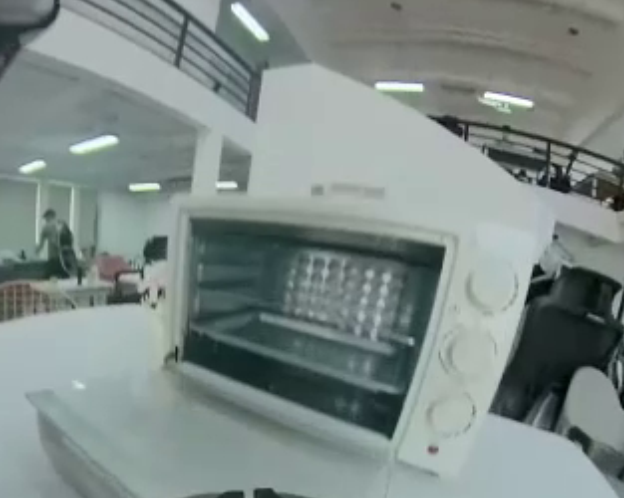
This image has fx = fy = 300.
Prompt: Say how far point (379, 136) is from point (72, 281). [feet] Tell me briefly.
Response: Going straight from point (379, 136) to point (72, 281) covers 12.1ft.

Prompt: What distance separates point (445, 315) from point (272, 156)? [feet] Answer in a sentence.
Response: The actual distance between point (445, 315) and point (272, 156) is close to 13.1ft.

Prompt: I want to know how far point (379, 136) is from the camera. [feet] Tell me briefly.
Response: Along the camera's viewing axis, point (379, 136) is 12.2ft out.

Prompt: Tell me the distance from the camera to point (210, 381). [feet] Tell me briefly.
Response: Point (210, 381) is at a depth of 1.2ft.

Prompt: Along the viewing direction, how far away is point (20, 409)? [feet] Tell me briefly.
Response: In camera coordinates, point (20, 409) has a depth of 0.8ft.

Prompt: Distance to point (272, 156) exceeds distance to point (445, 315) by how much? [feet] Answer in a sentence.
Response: The camera's distance to point (272, 156) is greater than its distance to point (445, 315) by 12.2ft.

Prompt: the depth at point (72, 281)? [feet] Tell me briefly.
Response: The camera depth at point (72, 281) is 7.6ft.

